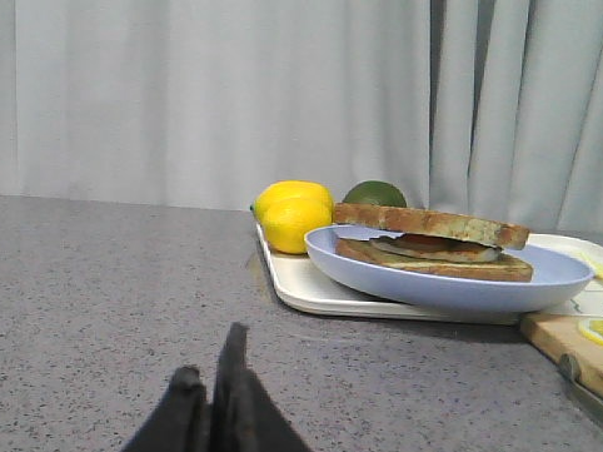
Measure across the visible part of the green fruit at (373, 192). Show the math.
Actual size ≈ 5.7 cm
Edge pixels: (349, 191), (404, 195)
Size in pixels = √((404 − 349)² + (195 − 191)²) = 55 px
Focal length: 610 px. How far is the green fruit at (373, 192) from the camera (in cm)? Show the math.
Distance = focal length × actual size ÷ size in pixels = 610 × 5.7 ÷ 55 = 63.2 cm
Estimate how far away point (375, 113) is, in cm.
76.3
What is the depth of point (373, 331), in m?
0.44
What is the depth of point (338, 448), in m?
0.30
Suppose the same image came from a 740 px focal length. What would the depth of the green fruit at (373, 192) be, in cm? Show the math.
Distance = focal length × actual size ÷ size in pixels = 740 × 5.7 ÷ 55 = 76.7 cm
